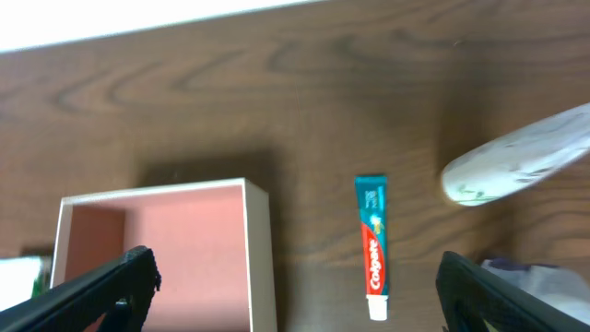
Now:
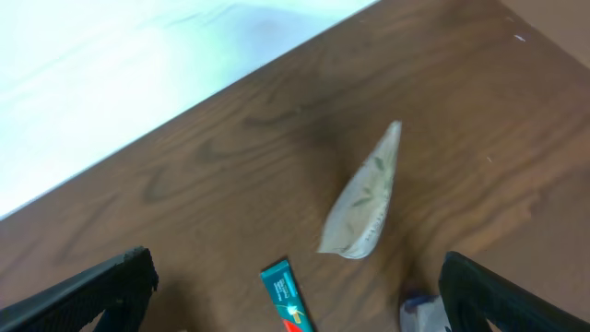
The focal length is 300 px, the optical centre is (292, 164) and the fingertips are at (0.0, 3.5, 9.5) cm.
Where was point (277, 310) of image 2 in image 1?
[360, 214]
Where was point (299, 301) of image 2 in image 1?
[383, 215]
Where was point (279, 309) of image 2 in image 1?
[362, 214]
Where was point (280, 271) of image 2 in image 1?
[376, 183]
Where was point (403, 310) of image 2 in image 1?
[486, 266]
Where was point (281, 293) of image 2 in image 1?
[370, 202]
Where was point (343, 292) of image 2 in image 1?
[426, 228]
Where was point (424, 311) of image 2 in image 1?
[540, 271]
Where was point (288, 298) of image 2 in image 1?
[375, 208]
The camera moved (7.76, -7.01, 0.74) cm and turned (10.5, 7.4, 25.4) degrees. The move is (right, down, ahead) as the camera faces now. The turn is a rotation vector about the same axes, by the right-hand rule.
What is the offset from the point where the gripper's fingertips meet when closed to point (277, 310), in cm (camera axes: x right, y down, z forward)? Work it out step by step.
In image 1: (360, 214)
Lens distortion: small
With the camera's turn undone = (360, 214) rotated by (-10.5, -7.4, -25.4) degrees = (350, 242)
Parallax in x = 350 - 277 = 73 px
Pixels from centre = 350 - 292 = 58 px
Depth = (focal length * move right - pixels from centre * move ahead) / parallax = (300 * 7.76 - 58 * 0.74) / 73 = (2328 - 42.92) / 73 = 2285.08 / 73 = 31.3 cm
Right of the camera = (x - centre x) * depth / focal length = (277 - 292) * 31.3 / 300 = -1.6 cm
Down from the camera = (y - centre y) * depth / focal length = (310 - 164) * 31.3 / 300 = 15.2 cm
From the fingertips = (right, down, depth) - fingertips = (-1.6, 15.2, 31.3) - (0.0, 3.5, 9.5) = (-1.6, 11.7, 21.8) cm
Between the fingers? no
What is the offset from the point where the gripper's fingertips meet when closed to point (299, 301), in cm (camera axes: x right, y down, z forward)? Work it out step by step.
In image 1: (383, 215)
Lens distortion: small
With the camera's turn undone = (383, 215) rotated by (-10.5, -7.4, -25.4) degrees = (371, 233)
Parallax in x = 371 - 299 = 72 px
Pixels from centre = 371 - 292 = 79 px
Depth = (focal length * move right - pixels from centre * move ahead) / parallax = (300 * 7.76 - 79 * 0.74) / 72 = (2328 - 58.46) / 72 = 2269.54 / 72 = 31.5 cm
Right of the camera = (x - centre x) * depth / focal length = (299 - 292) * 31.5 / 300 = 0.7 cm
Down from the camera = (y - centre y) * depth / focal length = (301 - 164) * 31.5 / 300 = 14.4 cm
From the fingertips = (right, down, depth) - fingertips = (0.7, 14.4, 31.5) - (0.0, 3.5, 9.5) = (0.7, 10.9, 22.0) cm
Between the fingers? no
